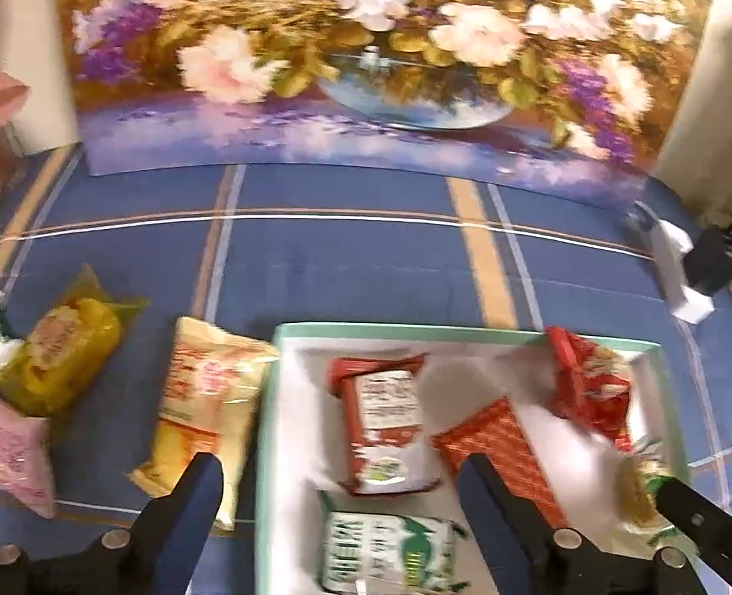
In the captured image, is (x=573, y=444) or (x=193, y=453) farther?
(x=573, y=444)

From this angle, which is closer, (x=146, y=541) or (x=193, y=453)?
(x=146, y=541)

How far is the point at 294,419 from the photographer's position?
0.704ft

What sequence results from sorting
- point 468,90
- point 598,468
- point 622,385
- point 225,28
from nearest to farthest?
point 622,385 → point 598,468 → point 225,28 → point 468,90

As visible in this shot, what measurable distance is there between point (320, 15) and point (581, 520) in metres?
0.394

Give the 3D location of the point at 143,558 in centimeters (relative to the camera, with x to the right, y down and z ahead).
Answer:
(-4.3, 4.9, 5.6)

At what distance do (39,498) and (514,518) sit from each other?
238 millimetres

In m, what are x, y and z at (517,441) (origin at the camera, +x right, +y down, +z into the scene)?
(0.090, 0.081, 0.212)

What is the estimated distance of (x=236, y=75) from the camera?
0.277 metres

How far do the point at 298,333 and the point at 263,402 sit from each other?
4.4 centimetres

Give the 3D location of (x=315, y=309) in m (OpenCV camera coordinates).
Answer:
(-0.033, 0.008, 0.260)

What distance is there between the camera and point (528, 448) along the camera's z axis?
21.0cm

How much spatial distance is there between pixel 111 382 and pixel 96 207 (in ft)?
0.586

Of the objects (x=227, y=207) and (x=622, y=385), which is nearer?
(x=622, y=385)

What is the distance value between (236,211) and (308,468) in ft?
0.672

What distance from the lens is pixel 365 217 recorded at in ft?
1.030

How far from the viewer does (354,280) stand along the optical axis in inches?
10.92

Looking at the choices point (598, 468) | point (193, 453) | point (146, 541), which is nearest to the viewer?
point (146, 541)

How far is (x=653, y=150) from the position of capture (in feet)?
1.076

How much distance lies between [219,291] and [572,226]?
1.066 ft

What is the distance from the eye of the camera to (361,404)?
0.657 feet

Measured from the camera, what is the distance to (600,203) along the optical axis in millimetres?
381

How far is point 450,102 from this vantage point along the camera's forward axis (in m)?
0.308
